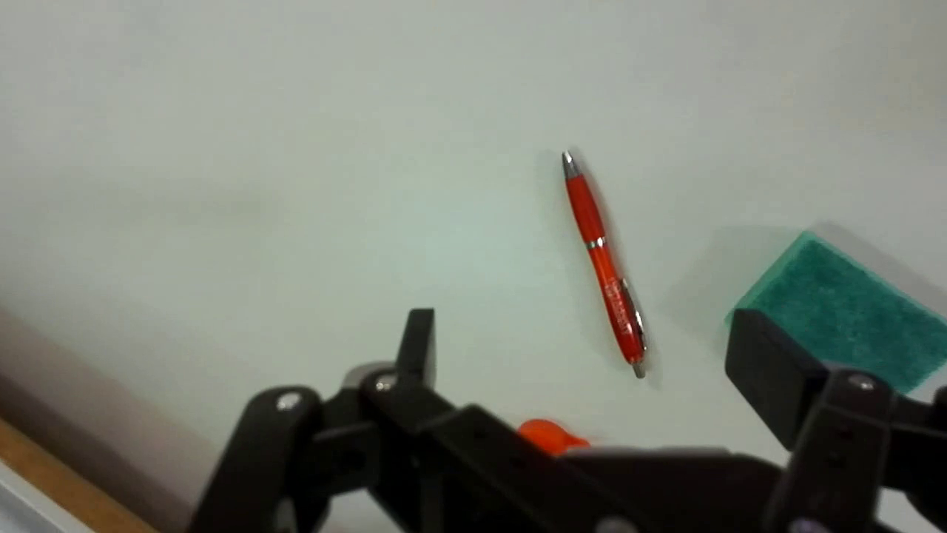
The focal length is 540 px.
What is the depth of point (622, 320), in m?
0.31
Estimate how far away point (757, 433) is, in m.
0.31
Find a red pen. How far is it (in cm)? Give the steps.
Position in the image: (606, 266)
Edges: (568, 151), (644, 374)
Size in pixels = √((644 - 568)² + (374 - 151)²) = 236 px
Actual size ≈ 14.0 cm
Depth = focal length × actual size / size in pixels = 540 × 14.0 / 236 = 32.0 cm
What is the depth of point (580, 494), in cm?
7.5
